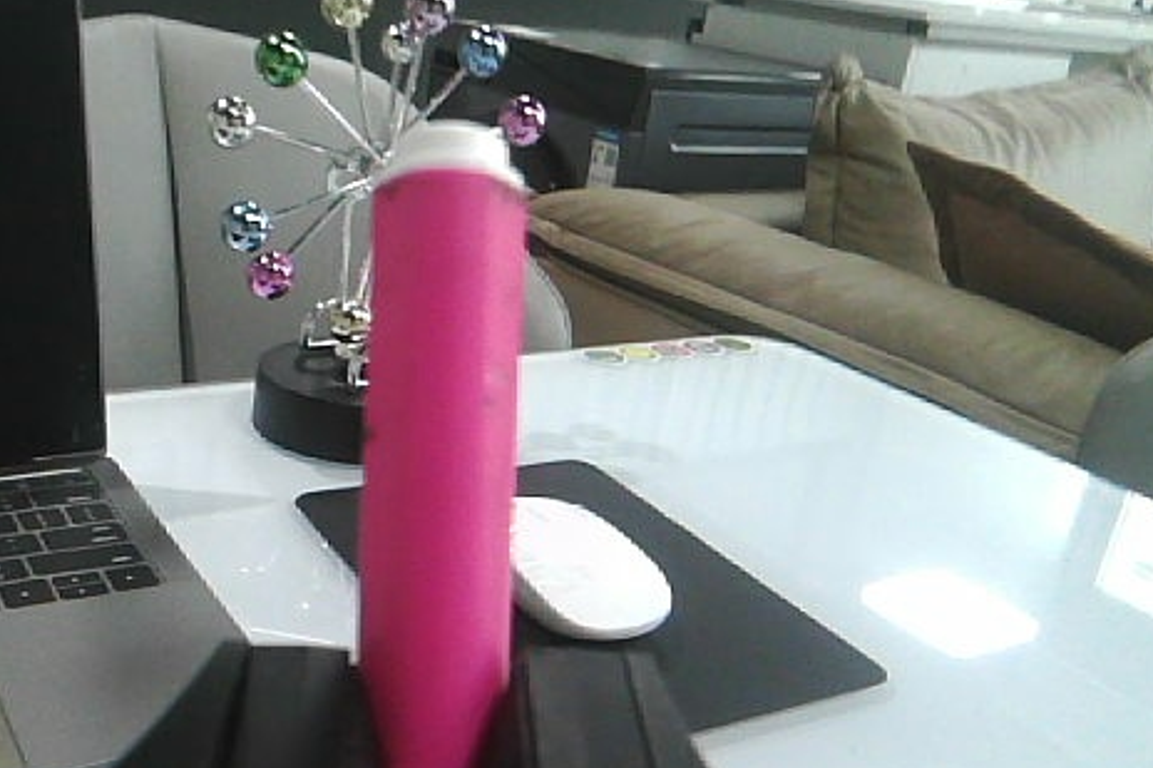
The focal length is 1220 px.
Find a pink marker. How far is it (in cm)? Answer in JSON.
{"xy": [448, 205], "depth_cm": 10.8}
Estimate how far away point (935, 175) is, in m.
1.375
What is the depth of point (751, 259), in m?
1.399
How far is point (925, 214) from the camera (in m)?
1.550
